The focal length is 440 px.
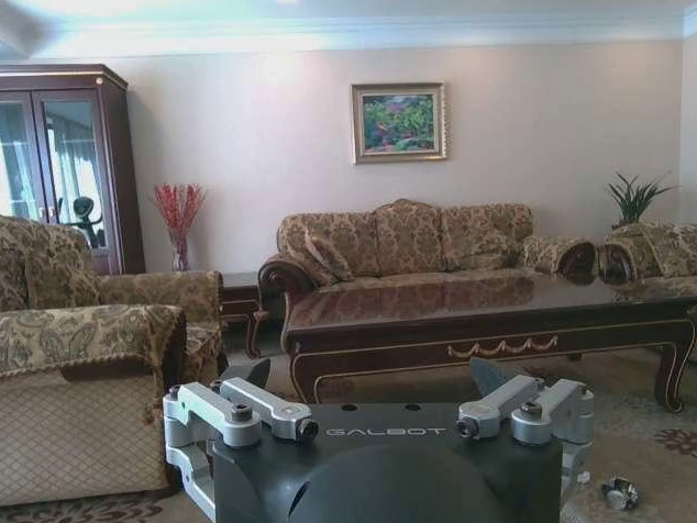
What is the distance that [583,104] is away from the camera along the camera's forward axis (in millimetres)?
3791

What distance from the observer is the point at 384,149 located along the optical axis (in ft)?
12.031

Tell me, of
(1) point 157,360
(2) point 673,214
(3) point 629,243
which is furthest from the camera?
(2) point 673,214

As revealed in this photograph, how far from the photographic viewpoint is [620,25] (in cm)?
376.9

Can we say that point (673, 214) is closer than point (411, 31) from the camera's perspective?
No

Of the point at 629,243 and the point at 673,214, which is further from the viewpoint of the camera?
the point at 673,214

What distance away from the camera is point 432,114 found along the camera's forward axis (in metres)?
3.671

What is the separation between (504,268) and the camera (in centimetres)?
334.8

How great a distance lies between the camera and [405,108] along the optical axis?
3.647 m

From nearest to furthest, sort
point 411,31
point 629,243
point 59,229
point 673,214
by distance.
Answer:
1. point 59,229
2. point 629,243
3. point 411,31
4. point 673,214

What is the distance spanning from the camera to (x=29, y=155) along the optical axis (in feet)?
9.957

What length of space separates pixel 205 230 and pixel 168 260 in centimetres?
39.3

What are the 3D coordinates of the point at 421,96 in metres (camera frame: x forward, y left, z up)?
(3.647, -0.613, 1.387)

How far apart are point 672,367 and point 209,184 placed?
3.239 metres

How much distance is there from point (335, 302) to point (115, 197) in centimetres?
203.3

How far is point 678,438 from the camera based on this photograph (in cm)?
162.0

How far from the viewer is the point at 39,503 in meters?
1.455

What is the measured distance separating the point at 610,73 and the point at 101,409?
175.90 inches

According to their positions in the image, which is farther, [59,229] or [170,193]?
[170,193]

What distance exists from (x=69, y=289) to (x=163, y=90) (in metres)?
2.288

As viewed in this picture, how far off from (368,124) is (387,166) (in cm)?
37.7

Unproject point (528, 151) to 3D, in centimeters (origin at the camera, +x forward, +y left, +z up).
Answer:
(377.3, -156.5, 96.2)

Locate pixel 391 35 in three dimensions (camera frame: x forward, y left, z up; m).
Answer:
(3.595, -0.359, 1.869)
